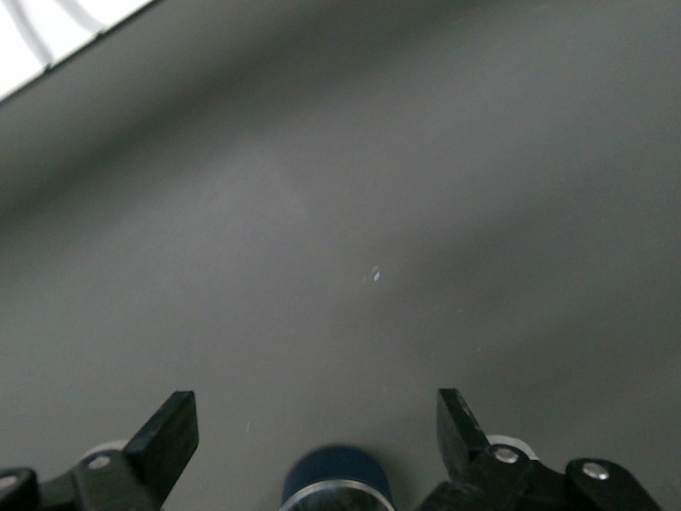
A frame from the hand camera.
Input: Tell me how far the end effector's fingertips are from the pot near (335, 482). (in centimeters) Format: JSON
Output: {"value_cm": 42.6}
